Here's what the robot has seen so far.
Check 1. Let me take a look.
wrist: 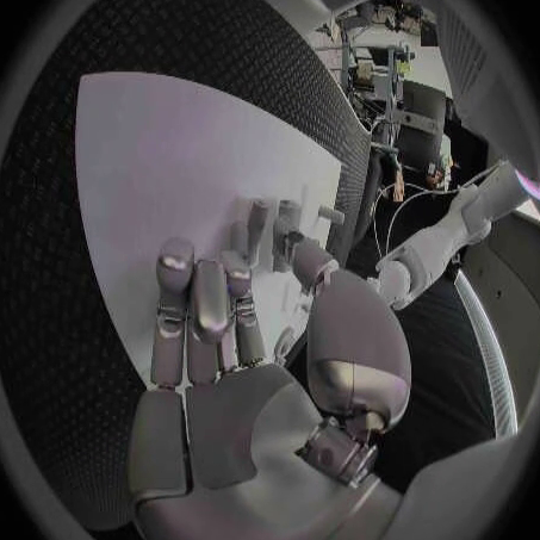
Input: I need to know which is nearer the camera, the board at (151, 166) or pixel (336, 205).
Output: the board at (151, 166)
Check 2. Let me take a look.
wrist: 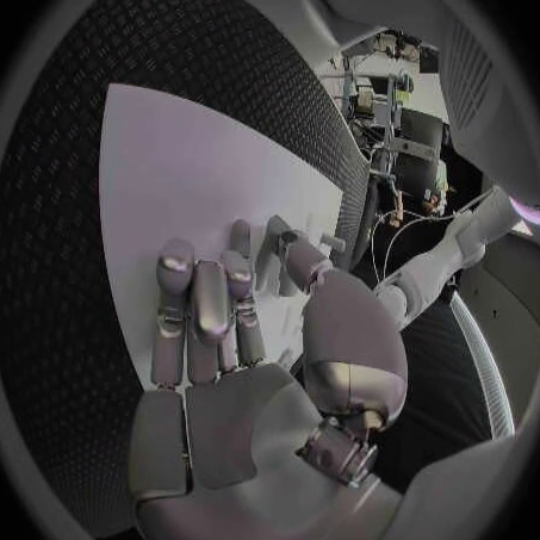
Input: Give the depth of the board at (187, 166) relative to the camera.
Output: about 3.4 inches
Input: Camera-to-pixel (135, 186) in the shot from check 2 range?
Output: about 2.6 inches
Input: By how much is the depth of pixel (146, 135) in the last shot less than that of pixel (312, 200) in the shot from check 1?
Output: 7.1 inches
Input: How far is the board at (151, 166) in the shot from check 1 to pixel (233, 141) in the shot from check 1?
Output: about 2.5 inches
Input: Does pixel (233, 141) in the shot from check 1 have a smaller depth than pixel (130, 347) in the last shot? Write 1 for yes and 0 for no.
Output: 0
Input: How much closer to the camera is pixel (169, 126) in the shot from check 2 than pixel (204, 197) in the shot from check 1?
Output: 1.6 inches
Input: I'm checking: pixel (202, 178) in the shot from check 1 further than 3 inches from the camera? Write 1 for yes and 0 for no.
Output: 1
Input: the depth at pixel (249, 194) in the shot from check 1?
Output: about 5.6 inches
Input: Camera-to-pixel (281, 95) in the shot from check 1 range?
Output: about 5.1 inches
